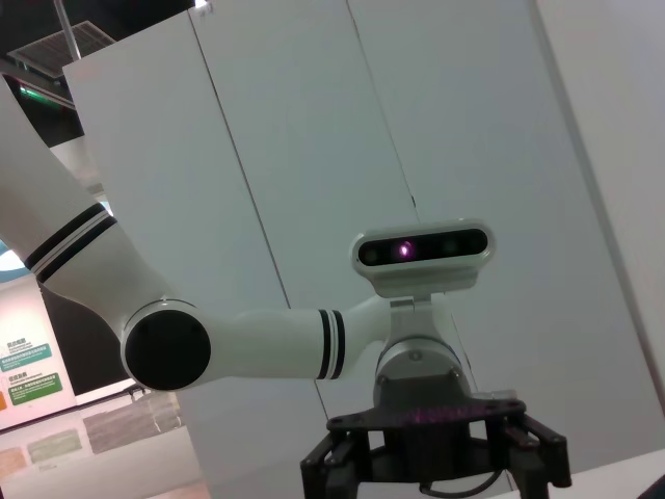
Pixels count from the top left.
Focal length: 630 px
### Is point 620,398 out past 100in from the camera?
No

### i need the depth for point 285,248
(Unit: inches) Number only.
56

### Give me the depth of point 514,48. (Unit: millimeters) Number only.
1274

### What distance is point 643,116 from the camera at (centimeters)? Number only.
96

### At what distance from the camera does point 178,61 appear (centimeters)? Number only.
144

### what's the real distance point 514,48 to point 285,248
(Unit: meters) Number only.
0.64

